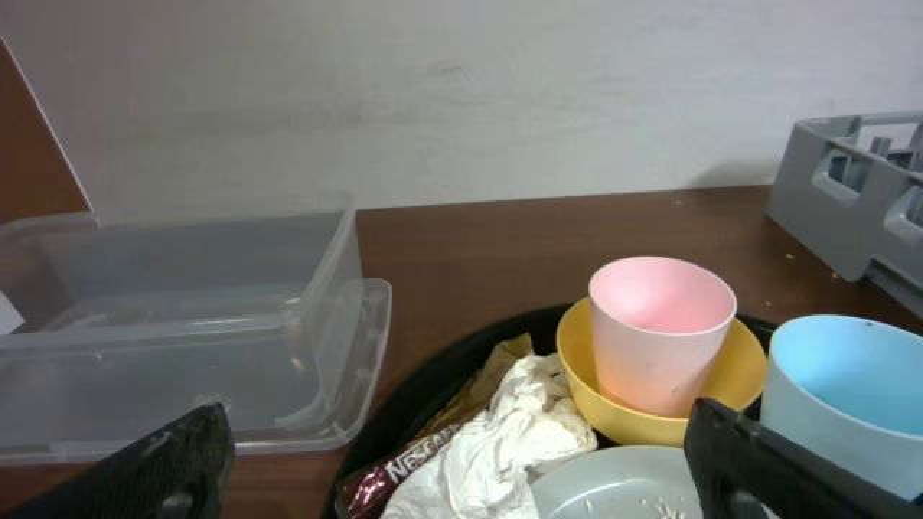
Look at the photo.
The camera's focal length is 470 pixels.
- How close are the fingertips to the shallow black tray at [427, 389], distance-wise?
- About 9.0 inches
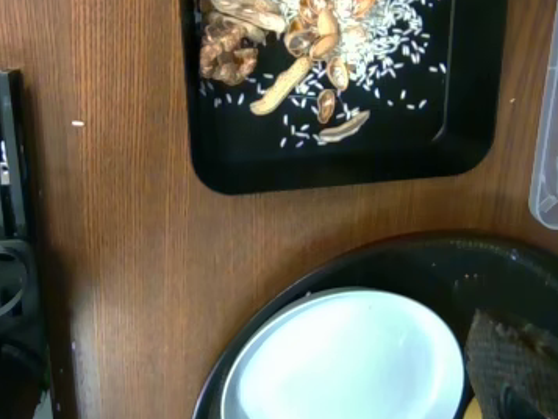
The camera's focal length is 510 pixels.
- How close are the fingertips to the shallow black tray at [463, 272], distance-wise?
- About 13.3 inches
